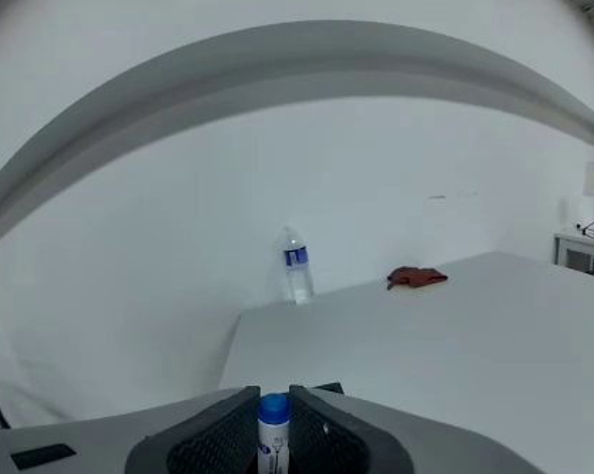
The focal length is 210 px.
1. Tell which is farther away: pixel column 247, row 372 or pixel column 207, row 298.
pixel column 207, row 298
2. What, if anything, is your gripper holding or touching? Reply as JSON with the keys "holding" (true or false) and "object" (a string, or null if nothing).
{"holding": true, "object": "white marker with a blue cap"}
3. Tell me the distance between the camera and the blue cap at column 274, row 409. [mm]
81
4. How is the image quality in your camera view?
The view is evenly lit but somewhat soft, with strong wide-angle distortion.
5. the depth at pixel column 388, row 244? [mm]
673
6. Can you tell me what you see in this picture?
A gripper holds a white marker with a blue cap in front of a white table, on which a clear bottle with a blue label and a crumpled reddish-brown cloth-like item sit near a white wall.
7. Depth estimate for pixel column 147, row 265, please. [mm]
576
